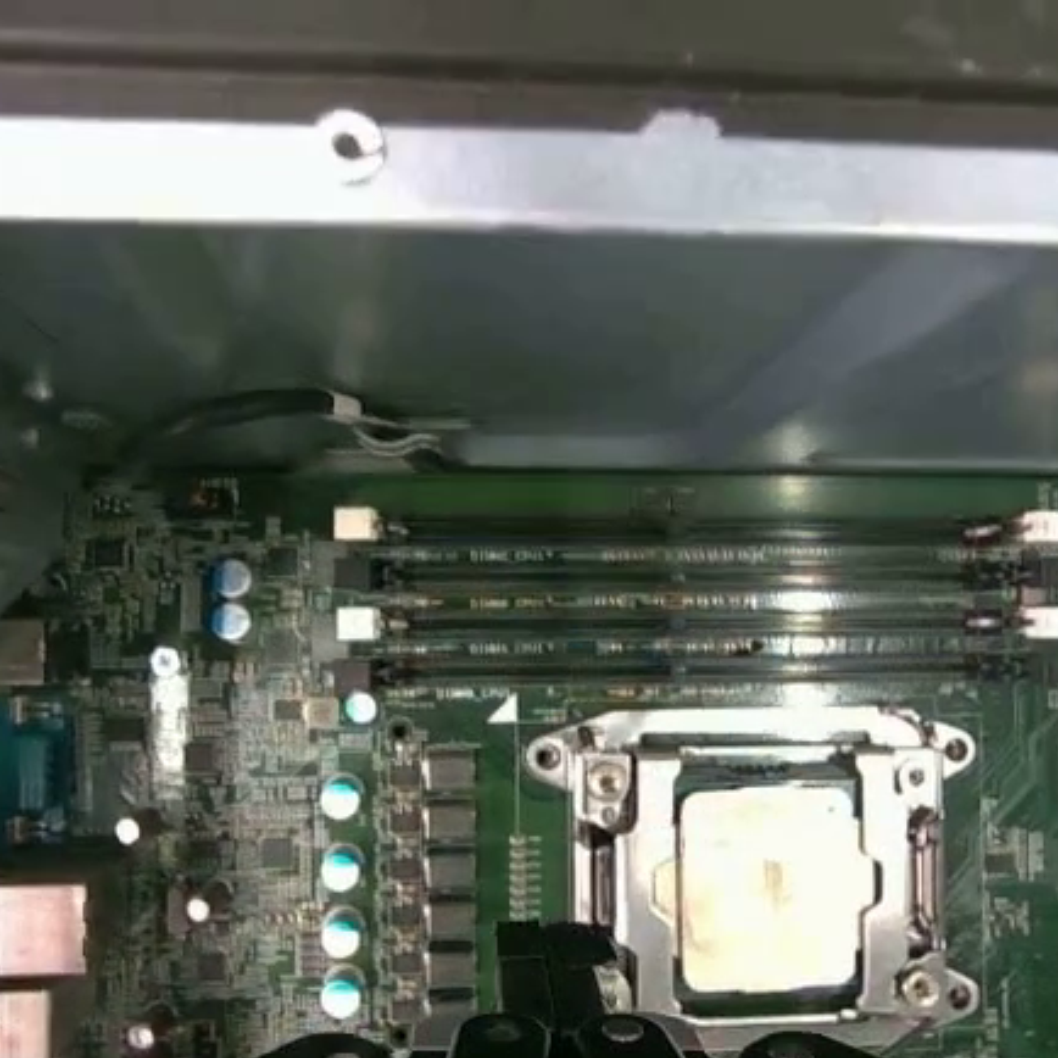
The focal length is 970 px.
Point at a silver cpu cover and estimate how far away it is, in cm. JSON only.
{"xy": [759, 847], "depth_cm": 20.8}
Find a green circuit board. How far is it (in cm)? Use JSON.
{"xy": [525, 608], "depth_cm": 21.3}
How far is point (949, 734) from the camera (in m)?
0.219
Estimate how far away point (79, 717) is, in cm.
20.6
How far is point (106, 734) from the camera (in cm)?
20.6
